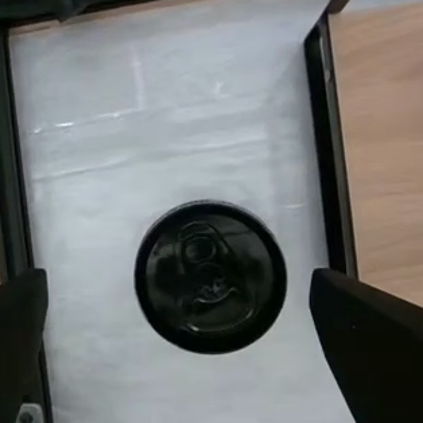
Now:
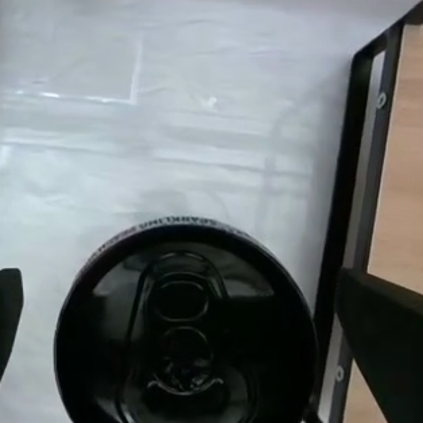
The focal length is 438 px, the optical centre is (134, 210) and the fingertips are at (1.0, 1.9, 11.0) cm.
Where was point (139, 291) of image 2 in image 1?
[174, 252]
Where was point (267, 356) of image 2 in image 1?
[260, 270]
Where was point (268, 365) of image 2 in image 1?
[262, 275]
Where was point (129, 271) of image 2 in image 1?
[165, 245]
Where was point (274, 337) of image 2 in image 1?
[261, 258]
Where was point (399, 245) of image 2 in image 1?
[371, 180]
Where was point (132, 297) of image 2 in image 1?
[172, 256]
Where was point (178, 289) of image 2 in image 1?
[195, 243]
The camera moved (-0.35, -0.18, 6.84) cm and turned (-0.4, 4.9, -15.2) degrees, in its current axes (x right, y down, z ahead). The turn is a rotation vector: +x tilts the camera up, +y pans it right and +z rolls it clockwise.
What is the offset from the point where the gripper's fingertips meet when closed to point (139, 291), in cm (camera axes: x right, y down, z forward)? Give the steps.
Match in image 1: (174, 252)
Lens distortion: small
Without the rotation = (174, 252) rotated by (0.4, -4.9, 15.2) degrees = (125, 253)
Parallax in y = 253 - 291 = -38 px
Pixels from centre = 253 - 210 = 43 px
Depth = (focal length · move down - pixels from centre · move ahead) / parallax = (438 · (-0.18) - 43 · 6.84) / (-38) = (-78.84 - 294.12) / (-38) = -372.96 / (-38) = 9.8 cm
Right of the camera = (x - centre x) · depth / focal length = (139 - 134) · 9.8 / 438 = 0.1 cm
Down from the camera = (y - centre y) · depth / focal length = (291 - 210) · 9.8 / 438 = 1.8 cm
From the fingertips = (right, down, depth) - fingertips = (0.1, 1.8, 9.8) - (1.0, 1.9, 11.0) = (-0.9, -0.1, -1.2) cm
If I closed now, would that point be between the fingertips? yes
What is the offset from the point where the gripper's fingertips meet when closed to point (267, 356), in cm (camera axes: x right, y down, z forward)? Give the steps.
Match in image 1: (260, 270)
Lens distortion: small
Without the rotation = (260, 270) rotated by (0.4, -4.9, 15.2) degrees = (201, 291)
Parallax in x = 201 - 267 = -66 px
Pixels from centre = 201 - 134 = 67 px
Depth = (focal length · move right - pixels from centre · move ahead) / parallax = (438 · (-0.35) - 67 · 6.84) / (-66) = (-153.3 - 458.28) / (-66) = -611.58 / (-66) = 9.3 cm
Right of the camera = (x - centre x) · depth / focal length = (267 - 134) · 9.3 / 438 = 2.8 cm
Down from the camera = (y - centre y) · depth / focal length = (356 - 210) · 9.3 / 438 = 3.1 cm
From the fingertips = (right, down, depth) - fingertips = (2.8, 3.1, 9.3) - (1.0, 1.9, 11.0) = (1.8, 1.2, -1.7) cm
If I closed now, would that point be between the fingertips? yes
